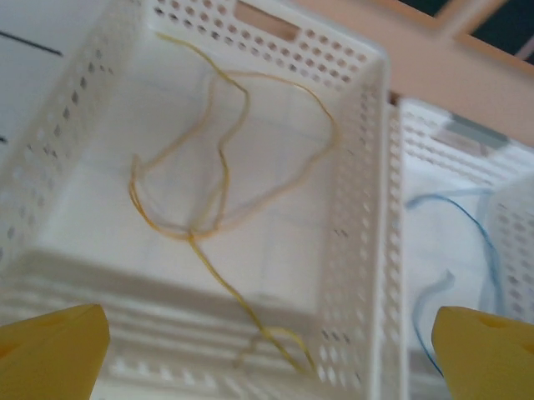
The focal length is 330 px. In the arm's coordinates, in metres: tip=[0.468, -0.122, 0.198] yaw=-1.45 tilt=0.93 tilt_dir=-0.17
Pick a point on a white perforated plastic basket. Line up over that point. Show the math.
White perforated plastic basket: pixel (314, 262)
Spot straight below the gripper: (182, 336)
Offset right in the picture ≈ 0.114 m
Offset up in the picture ≈ 0.067 m
Picture right, in the arm's axes = (cos(yaw), sin(yaw)) = (cos(-1.45), sin(-1.45)) = (0.121, -0.993)
Picture up, in the arm's axes = (-sin(yaw), cos(yaw)) = (0.993, 0.121)
Move = offset right × picture right + offset up × picture up = 0.114 × (0.121, -0.993) + 0.067 × (0.993, 0.121) = (0.080, -0.105) m
Goal = tip + move = (0.468, -0.122) + (0.080, -0.105) = (0.548, -0.227) m
Distance to move = √(0.080² + (-0.105)²) = 0.132 m
Lined up before moving (within 0.02 m)? 0.132 ≥ 0.02, so no
